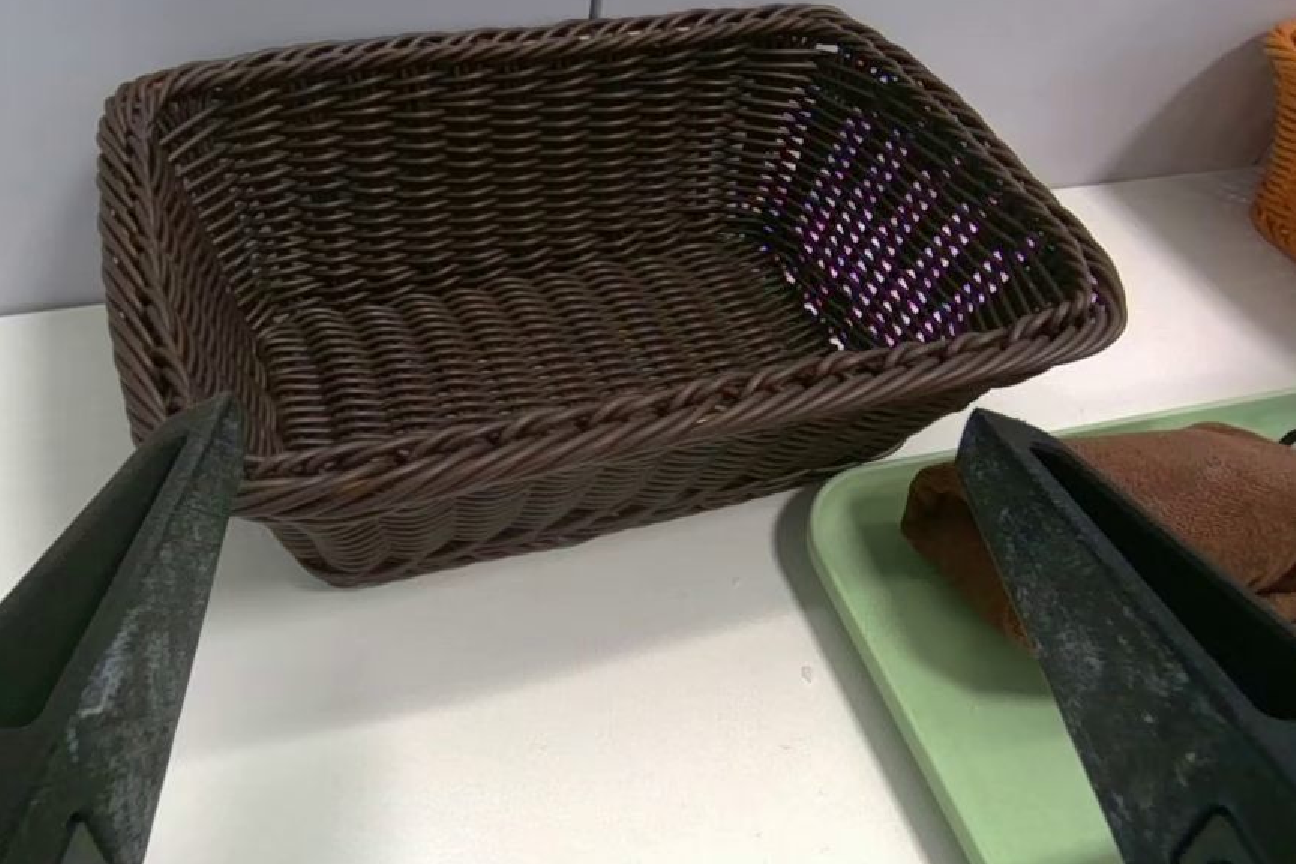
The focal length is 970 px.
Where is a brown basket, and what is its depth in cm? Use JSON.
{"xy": [587, 272], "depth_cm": 42.1}
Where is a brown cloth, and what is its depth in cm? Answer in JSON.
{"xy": [1253, 500], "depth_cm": 29.0}
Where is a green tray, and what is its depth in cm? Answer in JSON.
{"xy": [966, 695], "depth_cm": 30.8}
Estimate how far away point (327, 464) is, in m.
0.24
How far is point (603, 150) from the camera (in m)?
0.40
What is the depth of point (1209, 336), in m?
0.44
